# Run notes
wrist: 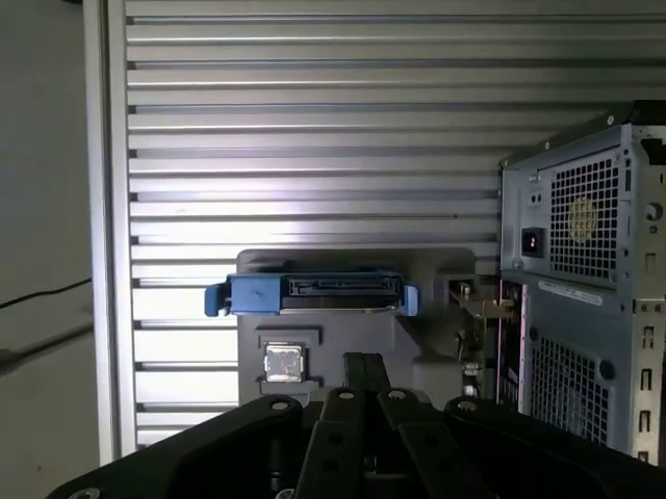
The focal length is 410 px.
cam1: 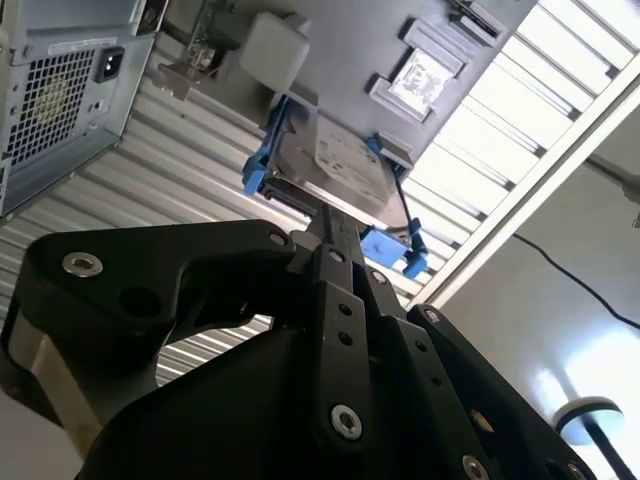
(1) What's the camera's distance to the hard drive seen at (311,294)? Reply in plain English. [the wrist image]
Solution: Depth: 0.226 m.
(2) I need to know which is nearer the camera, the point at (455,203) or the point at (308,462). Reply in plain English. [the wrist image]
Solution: I'd say the point at (308,462).
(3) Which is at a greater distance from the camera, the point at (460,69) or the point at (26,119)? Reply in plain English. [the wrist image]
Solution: The point at (26,119) is more distant.
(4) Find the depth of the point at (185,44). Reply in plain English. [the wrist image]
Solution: About 0.367 m.
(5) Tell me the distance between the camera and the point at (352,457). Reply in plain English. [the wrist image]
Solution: 0.083 m from the camera.
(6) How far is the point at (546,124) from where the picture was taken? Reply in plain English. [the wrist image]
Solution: 0.372 m, roughly.
